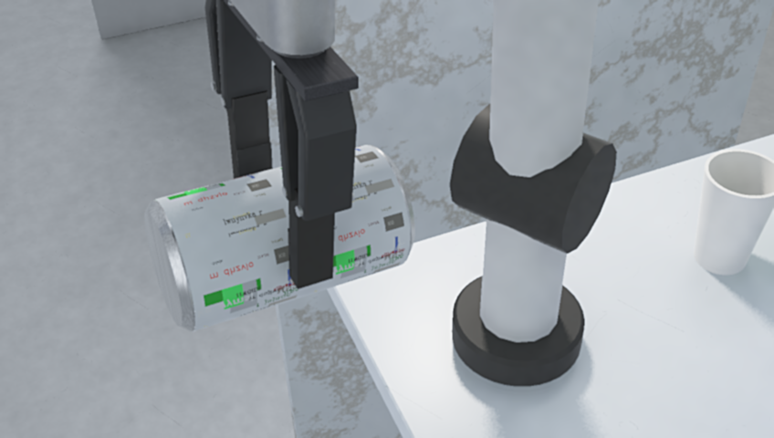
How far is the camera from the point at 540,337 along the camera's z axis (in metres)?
0.823

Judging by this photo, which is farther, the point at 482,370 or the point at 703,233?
the point at 703,233

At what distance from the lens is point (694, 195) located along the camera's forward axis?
101.9 centimetres

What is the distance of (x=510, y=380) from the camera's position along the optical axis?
2.685 ft

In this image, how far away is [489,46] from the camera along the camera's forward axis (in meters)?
1.124

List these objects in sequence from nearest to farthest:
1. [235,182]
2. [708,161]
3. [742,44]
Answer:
[235,182] < [708,161] < [742,44]

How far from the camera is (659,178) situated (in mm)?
1043

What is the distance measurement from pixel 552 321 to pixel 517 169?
18.9 cm

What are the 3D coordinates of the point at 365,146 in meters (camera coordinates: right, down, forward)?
(-0.011, -0.038, 0.476)

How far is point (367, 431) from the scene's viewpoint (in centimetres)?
152.7

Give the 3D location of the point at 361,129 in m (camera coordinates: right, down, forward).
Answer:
(-0.031, -0.110, 1.126)

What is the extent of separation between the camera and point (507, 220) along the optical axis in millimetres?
723

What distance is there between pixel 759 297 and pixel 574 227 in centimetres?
29.9

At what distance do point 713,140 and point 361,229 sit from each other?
1097mm

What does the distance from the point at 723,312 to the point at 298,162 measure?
2.065ft

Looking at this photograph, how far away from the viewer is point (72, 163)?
8.153ft

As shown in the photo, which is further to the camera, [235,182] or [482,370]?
[482,370]
